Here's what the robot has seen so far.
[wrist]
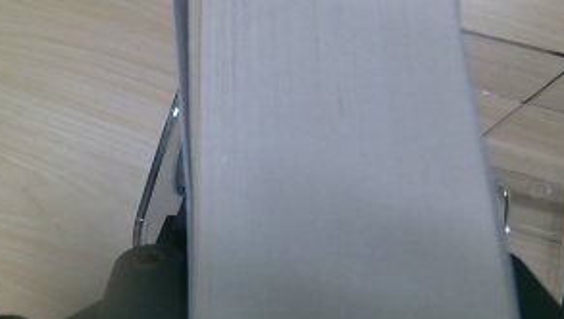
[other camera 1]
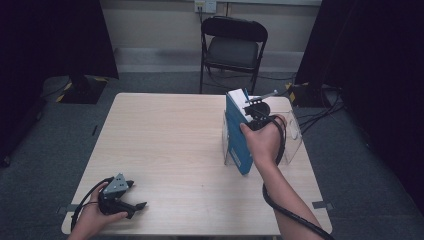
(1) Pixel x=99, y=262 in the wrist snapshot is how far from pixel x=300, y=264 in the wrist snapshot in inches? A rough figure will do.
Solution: 10 inches
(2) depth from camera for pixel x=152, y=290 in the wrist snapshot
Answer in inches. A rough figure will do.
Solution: 3 inches
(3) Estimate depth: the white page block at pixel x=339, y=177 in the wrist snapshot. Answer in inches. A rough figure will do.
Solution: 3 inches
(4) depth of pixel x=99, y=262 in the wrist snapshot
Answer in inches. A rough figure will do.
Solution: 11 inches
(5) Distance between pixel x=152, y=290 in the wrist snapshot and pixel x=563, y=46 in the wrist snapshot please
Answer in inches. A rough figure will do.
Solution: 16 inches
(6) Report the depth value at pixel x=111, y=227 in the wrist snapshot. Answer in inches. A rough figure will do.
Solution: 11 inches
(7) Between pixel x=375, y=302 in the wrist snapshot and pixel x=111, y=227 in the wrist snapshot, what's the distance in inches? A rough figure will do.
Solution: 10 inches
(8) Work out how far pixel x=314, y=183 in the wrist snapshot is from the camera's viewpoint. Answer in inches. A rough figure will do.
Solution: 3 inches
